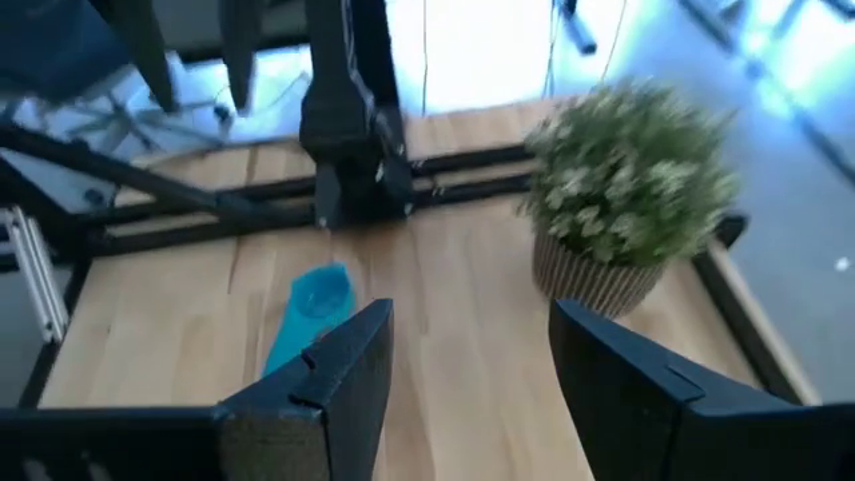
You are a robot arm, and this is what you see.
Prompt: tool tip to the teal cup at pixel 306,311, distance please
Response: 15.3 in.

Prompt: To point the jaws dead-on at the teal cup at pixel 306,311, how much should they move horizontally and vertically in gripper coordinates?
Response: Left 5.9 in, then down 7.0 in.

